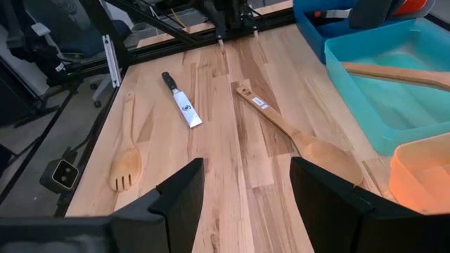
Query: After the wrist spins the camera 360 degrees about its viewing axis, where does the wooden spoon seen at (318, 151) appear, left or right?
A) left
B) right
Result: B
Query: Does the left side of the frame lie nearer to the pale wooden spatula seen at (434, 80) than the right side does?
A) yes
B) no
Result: B
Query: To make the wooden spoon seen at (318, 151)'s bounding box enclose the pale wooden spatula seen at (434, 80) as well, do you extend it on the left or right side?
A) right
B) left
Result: A
